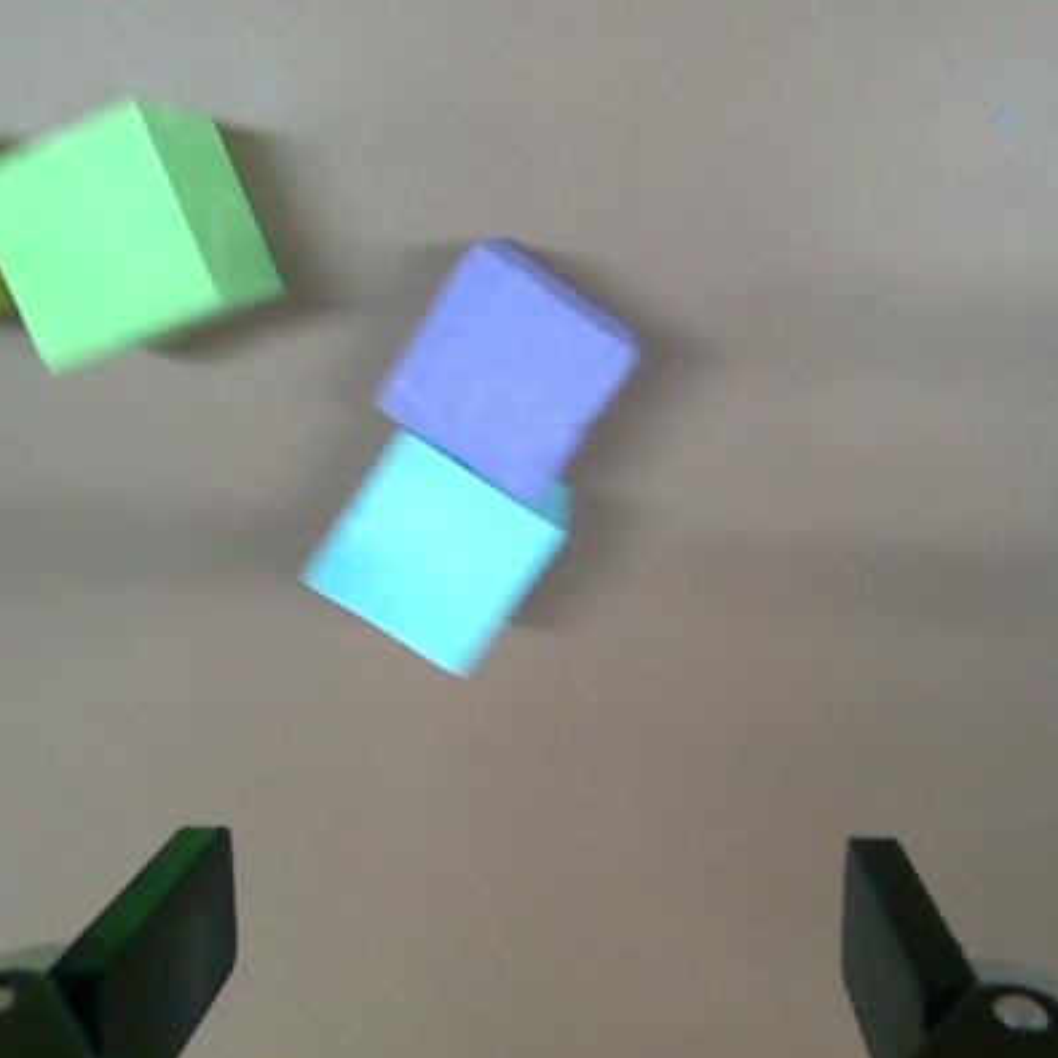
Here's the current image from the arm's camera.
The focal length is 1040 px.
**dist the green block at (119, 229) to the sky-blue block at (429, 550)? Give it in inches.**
~5.2 in

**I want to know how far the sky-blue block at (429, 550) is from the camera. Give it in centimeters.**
~33.0 cm

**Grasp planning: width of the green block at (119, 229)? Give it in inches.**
~3.1 in

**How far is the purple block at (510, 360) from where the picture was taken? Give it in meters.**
~0.315 m

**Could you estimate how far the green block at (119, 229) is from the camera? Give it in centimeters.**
~30.2 cm

